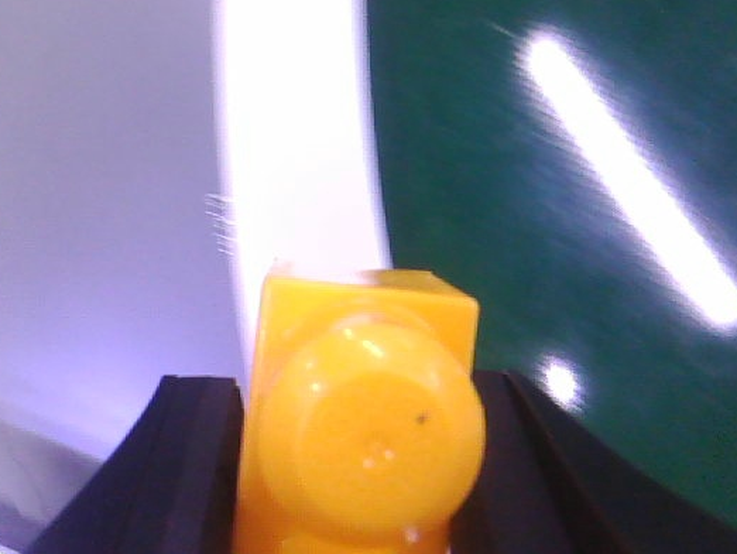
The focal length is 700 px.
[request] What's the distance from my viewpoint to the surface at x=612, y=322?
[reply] The distance from the camera to the surface at x=612, y=322 is 32.9 cm.
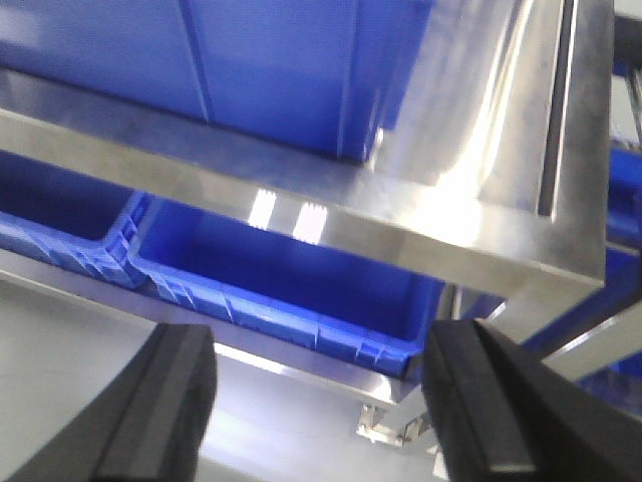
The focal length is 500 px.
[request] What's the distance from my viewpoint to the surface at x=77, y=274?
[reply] The distance from the camera to the surface at x=77, y=274 is 84.9 cm.
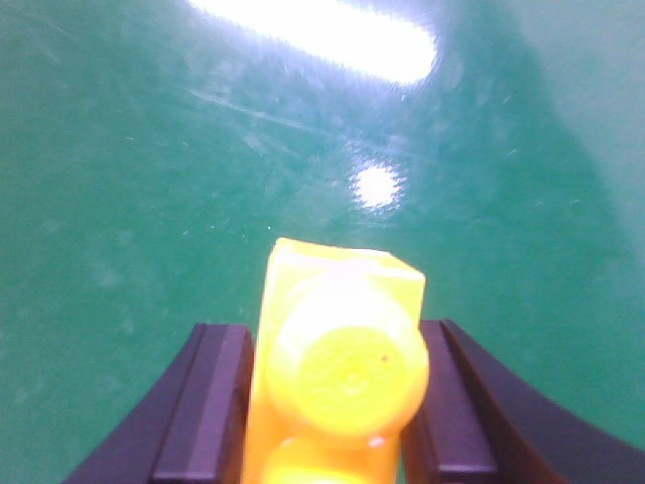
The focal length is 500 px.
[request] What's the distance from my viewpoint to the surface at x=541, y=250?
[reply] The distance from the camera to the surface at x=541, y=250 is 32.6 cm.
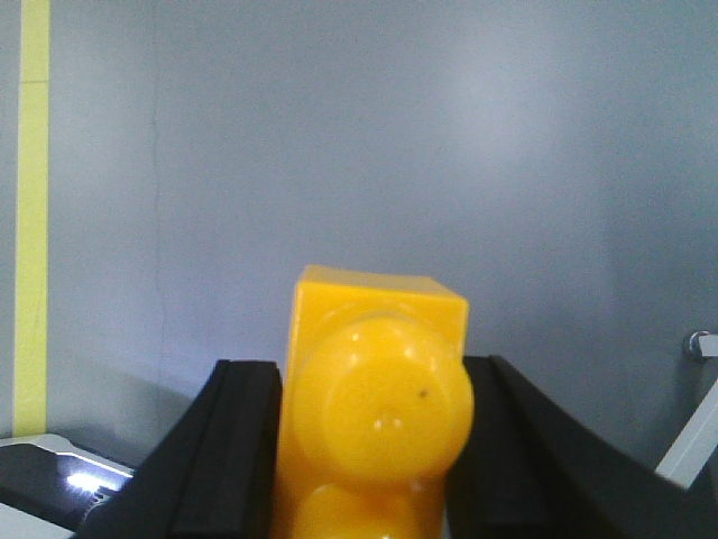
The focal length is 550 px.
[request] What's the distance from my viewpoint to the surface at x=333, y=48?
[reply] The distance from the camera to the surface at x=333, y=48 is 119.0 cm.
